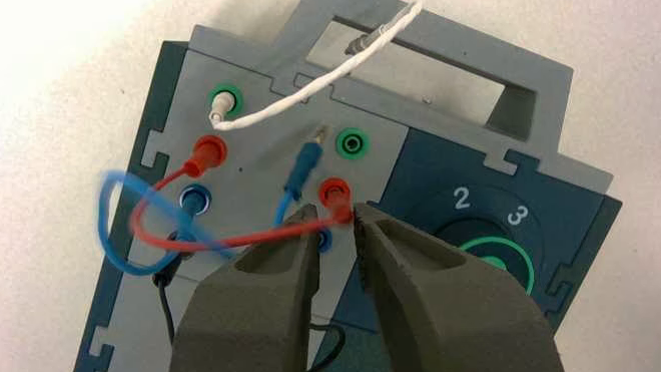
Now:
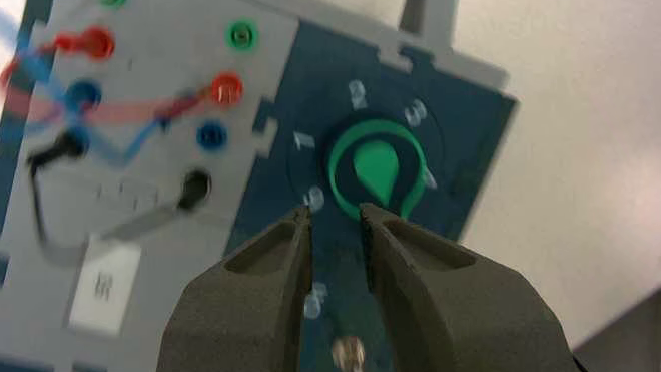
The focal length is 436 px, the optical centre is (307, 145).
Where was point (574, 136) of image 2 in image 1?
[650, 206]
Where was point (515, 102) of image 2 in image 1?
[617, 202]
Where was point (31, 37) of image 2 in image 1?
[146, 147]
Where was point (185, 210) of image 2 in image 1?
hidden
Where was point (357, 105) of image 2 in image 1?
[460, 210]
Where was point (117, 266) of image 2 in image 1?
hidden
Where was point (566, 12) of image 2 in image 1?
[648, 84]
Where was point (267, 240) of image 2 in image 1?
on the gripper
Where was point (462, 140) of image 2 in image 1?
[562, 241]
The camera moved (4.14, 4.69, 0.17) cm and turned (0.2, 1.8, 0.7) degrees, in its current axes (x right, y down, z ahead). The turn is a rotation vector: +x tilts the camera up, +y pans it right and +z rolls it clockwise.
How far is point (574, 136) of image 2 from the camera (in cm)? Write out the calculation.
In image 1: (650, 206)
Lens distortion: small
Corrected for the turn = (650, 206) rotated by (-0.2, -1.8, -0.7) degrees = (629, 202)
Disparity in y = 202 - 136 = 66 px
Pixels from centre = 202 - 145 = 57 px
Depth = (focal length * move down - pixels from centre * move ahead) / disparity = (436 * 4.69 - 57 * 0.17) / 66 = (2044.84 - 9.69) / 66 = 2035.15 / 66 = 30.8 cm
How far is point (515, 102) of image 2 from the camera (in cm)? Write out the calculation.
In image 1: (617, 202)
Lens distortion: small
Corrected for the turn = (617, 202) rotated by (-0.2, -1.8, -0.7) degrees = (598, 199)
Disparity in y = 199 - 102 = 97 px
Pixels from centre = 199 - 145 = 54 px
Depth = (focal length * move down - pixels from centre * move ahead) / disparity = (436 * 4.69 - 54 * 0.17) / 97 = (2044.84 - 9.18) / 97 = 2035.66 / 97 = 21.0 cm
